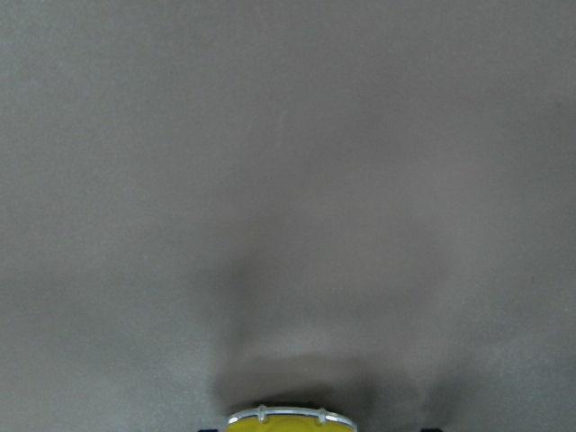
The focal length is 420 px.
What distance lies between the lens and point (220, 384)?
0.145 m

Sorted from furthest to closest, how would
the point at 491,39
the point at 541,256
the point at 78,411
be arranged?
1. the point at 78,411
2. the point at 541,256
3. the point at 491,39

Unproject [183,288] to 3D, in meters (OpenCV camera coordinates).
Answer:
(-0.033, 0.022, 0.131)

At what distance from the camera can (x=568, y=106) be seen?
10.9 centimetres

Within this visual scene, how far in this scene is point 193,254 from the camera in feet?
0.414

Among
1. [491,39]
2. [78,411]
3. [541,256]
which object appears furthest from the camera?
[78,411]

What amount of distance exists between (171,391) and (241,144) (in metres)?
0.092

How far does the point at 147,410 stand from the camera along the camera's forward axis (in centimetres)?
15.0

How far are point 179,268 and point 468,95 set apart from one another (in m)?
0.095

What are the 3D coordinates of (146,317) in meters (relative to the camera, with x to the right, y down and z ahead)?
(-0.046, 0.032, 0.135)

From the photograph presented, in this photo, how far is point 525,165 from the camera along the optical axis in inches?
4.51

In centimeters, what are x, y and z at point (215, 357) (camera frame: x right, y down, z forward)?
(-2.4, 4.7, 14.0)

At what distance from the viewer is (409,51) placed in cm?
10.4

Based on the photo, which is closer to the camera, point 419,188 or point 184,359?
point 419,188

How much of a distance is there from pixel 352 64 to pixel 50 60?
7.7 cm

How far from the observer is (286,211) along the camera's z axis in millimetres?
121

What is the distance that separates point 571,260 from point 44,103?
0.514ft

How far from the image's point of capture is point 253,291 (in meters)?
0.131

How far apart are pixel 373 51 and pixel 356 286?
0.222ft

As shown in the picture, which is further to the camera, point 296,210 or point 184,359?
point 184,359

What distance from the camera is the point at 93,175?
0.118 metres

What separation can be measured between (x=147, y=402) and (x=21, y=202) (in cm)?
8.0
